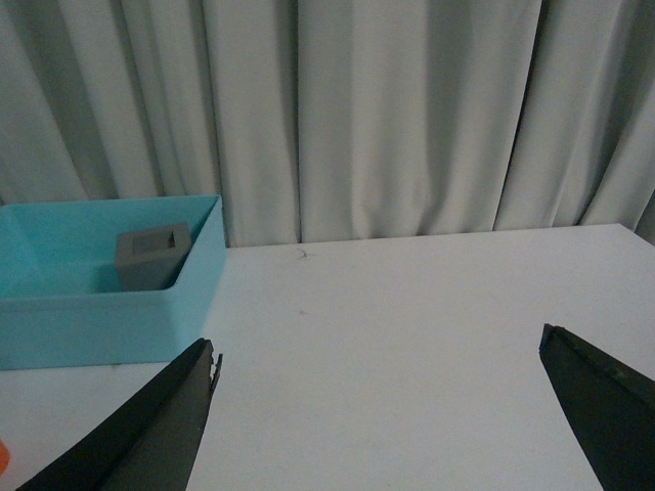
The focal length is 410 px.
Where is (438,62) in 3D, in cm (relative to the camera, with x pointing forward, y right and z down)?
(55.6, 15.2, -25.7)

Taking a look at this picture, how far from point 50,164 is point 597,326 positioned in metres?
0.753

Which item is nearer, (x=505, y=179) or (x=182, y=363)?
(x=182, y=363)

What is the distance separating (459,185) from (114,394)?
0.547 m

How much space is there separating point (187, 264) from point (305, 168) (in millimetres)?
240

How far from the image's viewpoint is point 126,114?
0.539 metres

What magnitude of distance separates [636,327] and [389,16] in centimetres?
49.0

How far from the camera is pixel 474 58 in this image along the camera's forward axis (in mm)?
533

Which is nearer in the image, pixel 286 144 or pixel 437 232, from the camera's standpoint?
pixel 286 144

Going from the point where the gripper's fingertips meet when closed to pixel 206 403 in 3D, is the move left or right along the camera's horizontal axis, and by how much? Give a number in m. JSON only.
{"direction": "left", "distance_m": 0.036}

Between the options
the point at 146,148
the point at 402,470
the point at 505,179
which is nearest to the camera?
the point at 402,470

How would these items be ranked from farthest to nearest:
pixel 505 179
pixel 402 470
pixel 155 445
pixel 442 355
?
pixel 505 179
pixel 442 355
pixel 402 470
pixel 155 445

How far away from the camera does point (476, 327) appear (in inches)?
19.60

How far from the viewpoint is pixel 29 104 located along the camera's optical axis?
0.521 m

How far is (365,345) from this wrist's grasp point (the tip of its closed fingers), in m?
0.389

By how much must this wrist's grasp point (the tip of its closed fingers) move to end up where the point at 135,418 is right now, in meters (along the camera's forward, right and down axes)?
(-0.029, -0.042, 0.007)

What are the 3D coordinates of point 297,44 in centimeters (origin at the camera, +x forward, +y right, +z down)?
(53.4, -4.0, -27.1)

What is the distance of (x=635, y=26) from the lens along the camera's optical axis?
0.547 m

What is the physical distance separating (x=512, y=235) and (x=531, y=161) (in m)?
0.128

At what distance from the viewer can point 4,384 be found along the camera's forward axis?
1.447 ft

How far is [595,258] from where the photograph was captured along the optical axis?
617 millimetres

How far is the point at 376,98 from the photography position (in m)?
0.566

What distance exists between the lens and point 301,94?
54.7 cm

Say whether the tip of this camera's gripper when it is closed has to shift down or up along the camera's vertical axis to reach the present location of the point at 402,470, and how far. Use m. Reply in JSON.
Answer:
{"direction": "down", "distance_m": 0.166}

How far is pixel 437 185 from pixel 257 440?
0.462 m

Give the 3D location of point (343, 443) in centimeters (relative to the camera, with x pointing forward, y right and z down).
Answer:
(37.1, 1.4, 17.7)

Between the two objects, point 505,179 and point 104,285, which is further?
point 505,179
